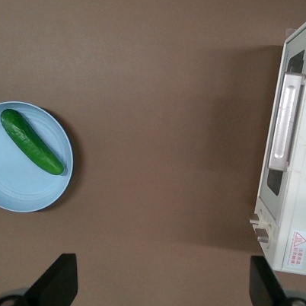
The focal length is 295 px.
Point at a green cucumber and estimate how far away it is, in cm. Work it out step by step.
Pixel: (31, 141)
Edge pixels: (3, 110), (56, 174)
Span in the image = √((56 − 3)² + (174 − 110)²) = 83 px
Actual span ≈ 15.7 cm
Depth = focal length × actual span ÷ span in the image = 295 × 15.7 ÷ 83 = 55.8 cm
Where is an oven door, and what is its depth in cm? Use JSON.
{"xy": [281, 178], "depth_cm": 42.5}
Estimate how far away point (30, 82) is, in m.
0.587
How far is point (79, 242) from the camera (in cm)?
63.2
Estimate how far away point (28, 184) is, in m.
0.610
